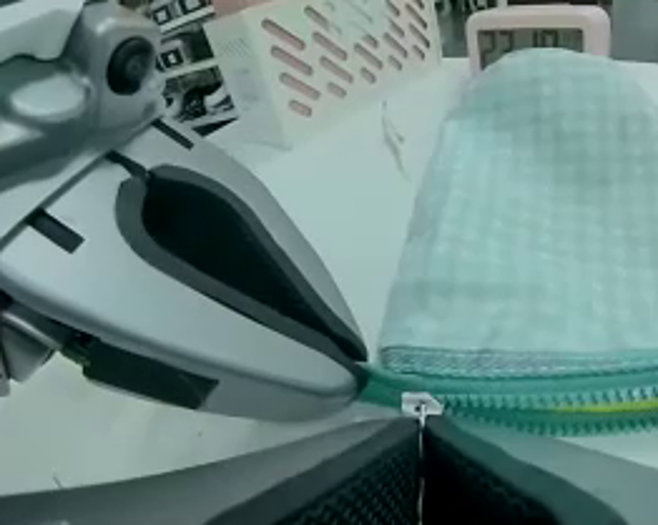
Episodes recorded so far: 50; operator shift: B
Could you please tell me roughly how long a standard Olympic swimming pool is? About 50 metres
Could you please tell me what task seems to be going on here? The robot seems to be working the zip on a pouch.
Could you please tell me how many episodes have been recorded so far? 50 episodes have been recorded so far.
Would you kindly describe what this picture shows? Two grippers hold the end of a zip and its pull on a light teal checked pouch on a white table, with a pale slotted basket and a digital display behind.
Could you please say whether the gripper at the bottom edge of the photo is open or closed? The gripper at the bottom edge is closed.
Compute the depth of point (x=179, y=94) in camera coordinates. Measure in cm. 328.7 cm
